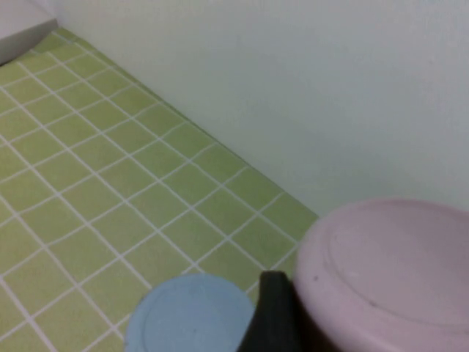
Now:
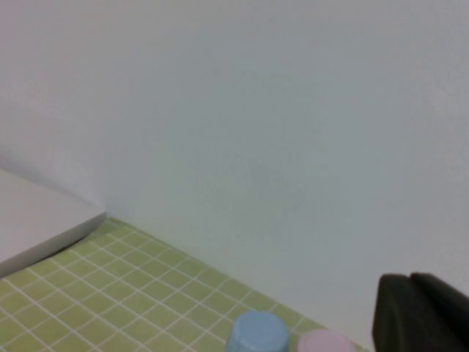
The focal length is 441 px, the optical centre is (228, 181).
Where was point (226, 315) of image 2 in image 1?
[194, 205]
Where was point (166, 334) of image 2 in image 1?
[93, 226]
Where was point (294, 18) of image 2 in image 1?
out of view
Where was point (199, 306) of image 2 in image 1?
[156, 184]
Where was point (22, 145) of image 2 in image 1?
out of view
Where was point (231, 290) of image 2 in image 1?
[210, 164]
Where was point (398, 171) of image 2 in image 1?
out of view
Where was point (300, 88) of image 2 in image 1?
out of view
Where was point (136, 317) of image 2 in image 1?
[54, 191]
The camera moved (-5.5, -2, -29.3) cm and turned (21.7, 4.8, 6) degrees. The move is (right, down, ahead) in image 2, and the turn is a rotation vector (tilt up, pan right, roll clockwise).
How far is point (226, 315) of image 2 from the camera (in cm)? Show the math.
In image 1: (194, 205)
Lens distortion: small
With the camera's turn undone = (194, 205) rotated by (-21.7, -4.8, -6) degrees = (163, 392)
Shift in y = 392 - 315 = 77 px
Pixels from centre = 392 - 181 = 211 px
Depth = (focal length * move down - pixels from centre * move ahead) / shift = (441 * (-2) - 211 * (-29.3)) / 77 = (-882 - (-6182.3)) / 77 = 5300.3 / 77 = 68.8 cm
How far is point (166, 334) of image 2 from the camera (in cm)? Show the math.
In image 1: (93, 226)
Lens distortion: small
With the camera's turn undone = (93, 226) rotated by (-21.7, -4.8, -6) degrees = (46, 435)
Shift in x = 46 - 166 = -120 px
Pixels from centre = 46 - 228 = -182 px
Depth = (focal length * move right - pixels from centre * move ahead) / shift = (441 * (-5.5) - (-182) * (-29.3)) / (-120) = (-2425.5 - 5332.6) / (-120) = -7758.1 / (-120) = 64.7 cm
